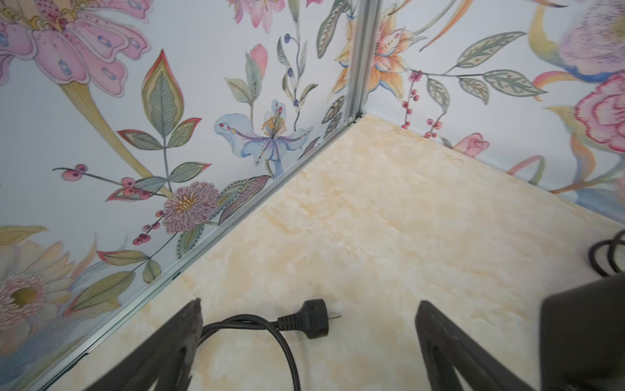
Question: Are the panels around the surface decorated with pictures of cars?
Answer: No, with flowers and leaves.

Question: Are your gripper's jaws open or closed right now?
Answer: Open.

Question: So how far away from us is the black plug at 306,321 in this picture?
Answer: 9.5 in

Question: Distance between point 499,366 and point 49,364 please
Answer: 16.5 in

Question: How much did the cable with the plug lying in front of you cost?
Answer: I can't tell its price from the photo.

